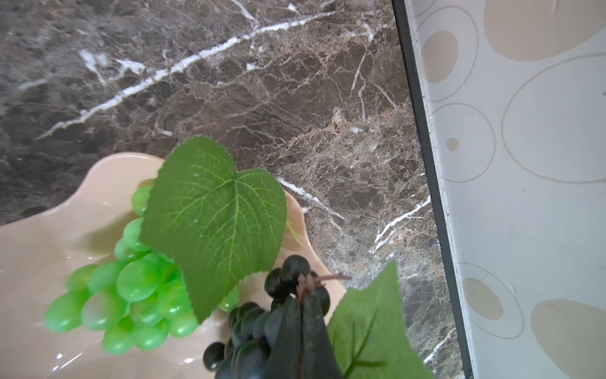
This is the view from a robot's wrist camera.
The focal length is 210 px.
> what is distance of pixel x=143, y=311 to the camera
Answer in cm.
The camera is 11.1 centimetres from pixel x=143, y=311.
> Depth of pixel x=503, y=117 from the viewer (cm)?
23.7 centimetres, roughly.
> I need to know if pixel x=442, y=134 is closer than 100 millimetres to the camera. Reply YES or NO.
NO
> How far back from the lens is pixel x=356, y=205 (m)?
Around 0.236 metres.
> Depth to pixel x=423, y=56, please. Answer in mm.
Maybe 302 millimetres.
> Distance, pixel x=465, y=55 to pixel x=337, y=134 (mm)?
They're about 187 millimetres apart.
